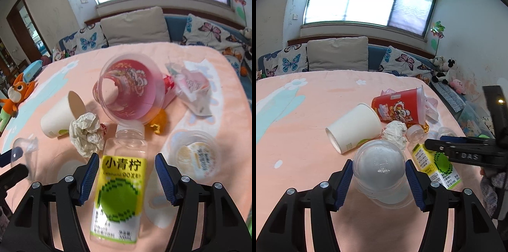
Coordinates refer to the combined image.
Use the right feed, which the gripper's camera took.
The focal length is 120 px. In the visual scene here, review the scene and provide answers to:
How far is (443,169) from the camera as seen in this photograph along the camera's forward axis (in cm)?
17.7

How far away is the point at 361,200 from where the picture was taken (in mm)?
155

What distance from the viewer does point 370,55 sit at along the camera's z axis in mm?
1051

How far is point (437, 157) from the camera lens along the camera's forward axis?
0.635 ft

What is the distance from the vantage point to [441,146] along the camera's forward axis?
16.0cm

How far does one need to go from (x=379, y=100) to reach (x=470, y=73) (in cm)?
131.5

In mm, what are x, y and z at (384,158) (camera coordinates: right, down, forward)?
(3, 31, 111)

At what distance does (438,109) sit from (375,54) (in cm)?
95.8

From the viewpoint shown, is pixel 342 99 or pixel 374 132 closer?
pixel 374 132

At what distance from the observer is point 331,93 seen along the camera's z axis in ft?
1.099

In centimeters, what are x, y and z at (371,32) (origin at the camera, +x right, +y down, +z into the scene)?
(-14.3, -142.3, 140.5)

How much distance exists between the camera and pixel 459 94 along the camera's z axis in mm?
1062

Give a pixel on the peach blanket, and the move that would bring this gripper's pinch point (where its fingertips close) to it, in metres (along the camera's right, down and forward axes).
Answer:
(282,139), offset (-0.210, -0.014, 0.060)

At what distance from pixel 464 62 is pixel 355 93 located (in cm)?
138.4

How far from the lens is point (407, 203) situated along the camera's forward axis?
165 millimetres

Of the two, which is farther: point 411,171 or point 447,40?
point 447,40

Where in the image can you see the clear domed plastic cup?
[380, 168]

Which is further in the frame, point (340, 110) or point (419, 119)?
point (340, 110)

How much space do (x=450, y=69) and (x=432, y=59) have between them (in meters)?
0.262
